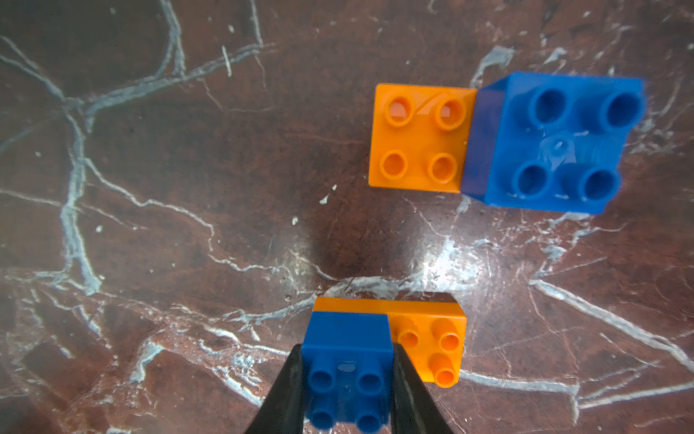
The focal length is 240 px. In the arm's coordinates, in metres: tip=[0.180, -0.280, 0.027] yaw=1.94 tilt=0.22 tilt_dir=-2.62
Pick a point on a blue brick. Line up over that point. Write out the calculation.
Blue brick: at (347, 378)
Where the gripper would land: (346, 354)
Gap right in the image ~ 0.001 m
Gap up in the image ~ 0.002 m
Image right, in the arm's axes = (cos(yaw), sin(yaw)) = (cos(1.94), sin(1.94)) = (-0.361, 0.933)
Image up, in the arm's axes = (-sin(yaw), cos(yaw)) = (-0.933, -0.361)
Move = gap right * image right + gap up * image up = 0.001 * (-0.361, 0.933) + 0.002 * (-0.933, -0.361) = (-0.002, 0.000) m
New position = tip + move = (0.180, -0.280) + (-0.002, 0.000) = (0.178, -0.280) m
Distance to move = sqrt((-0.002)**2 + 0.000**2) = 0.002 m
Lined up before the move (within 0.02 m)? 0.002 < 0.02, so yes
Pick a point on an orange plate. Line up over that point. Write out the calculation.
Orange plate: at (432, 330)
Where the gripper would land: (346, 354)
Gap right in the image ~ 0.035 m
Gap up in the image ~ 0.007 m
Image right, in the arm's axes = (cos(yaw), sin(yaw)) = (cos(1.94), sin(1.94)) = (-0.361, 0.933)
Image up, in the arm's axes = (-sin(yaw), cos(yaw)) = (-0.933, -0.361)
Move = gap right * image right + gap up * image up = 0.035 * (-0.361, 0.933) + 0.007 * (-0.933, -0.361) = (-0.019, 0.030) m
New position = tip + move = (0.180, -0.280) + (-0.019, 0.030) = (0.161, -0.250) m
Distance to move = sqrt((-0.019)**2 + 0.030**2) = 0.036 m
Lined up before the move (within 0.02 m)? 0.036 >= 0.02, so no
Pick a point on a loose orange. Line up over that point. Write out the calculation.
Loose orange: at (416, 136)
Where the gripper would land: (346, 354)
Gap right in the image ~ 0.024 m
Gap up in the image ~ 0.076 m
Image right, in the arm's axes = (cos(yaw), sin(yaw)) = (cos(1.94), sin(1.94)) = (-0.361, 0.933)
Image up, in the arm's axes = (-sin(yaw), cos(yaw)) = (-0.933, -0.361)
Move = gap right * image right + gap up * image up = 0.024 * (-0.361, 0.933) + 0.076 * (-0.933, -0.361) = (-0.080, -0.005) m
New position = tip + move = (0.180, -0.280) + (-0.080, -0.005) = (0.100, -0.285) m
Distance to move = sqrt((-0.080)**2 + (-0.005)**2) = 0.080 m
Lined up before the move (within 0.02 m)? 0.080 >= 0.02, so no
